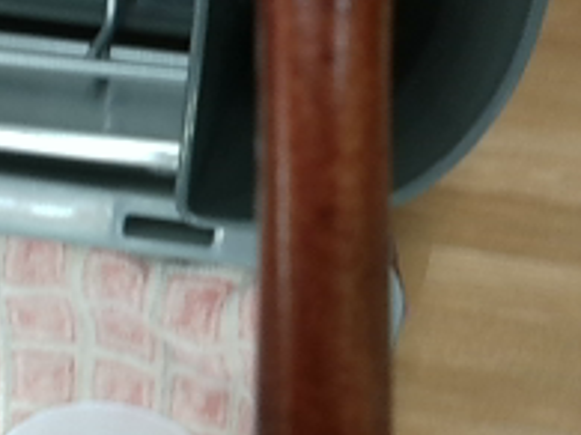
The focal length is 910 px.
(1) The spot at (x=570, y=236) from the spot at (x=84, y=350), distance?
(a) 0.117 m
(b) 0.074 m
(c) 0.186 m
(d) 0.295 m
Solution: c
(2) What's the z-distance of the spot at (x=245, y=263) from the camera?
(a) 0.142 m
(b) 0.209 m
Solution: b
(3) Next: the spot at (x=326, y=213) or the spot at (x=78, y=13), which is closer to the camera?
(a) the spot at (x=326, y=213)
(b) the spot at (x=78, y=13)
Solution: a
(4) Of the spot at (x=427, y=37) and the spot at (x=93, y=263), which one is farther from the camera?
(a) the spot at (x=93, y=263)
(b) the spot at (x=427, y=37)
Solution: a
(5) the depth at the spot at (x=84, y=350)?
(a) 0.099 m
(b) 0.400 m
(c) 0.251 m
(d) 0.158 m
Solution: c
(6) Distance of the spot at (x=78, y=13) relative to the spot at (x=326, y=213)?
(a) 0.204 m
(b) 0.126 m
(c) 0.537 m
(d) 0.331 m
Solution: a
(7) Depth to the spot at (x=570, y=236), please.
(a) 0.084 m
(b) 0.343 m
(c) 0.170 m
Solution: b
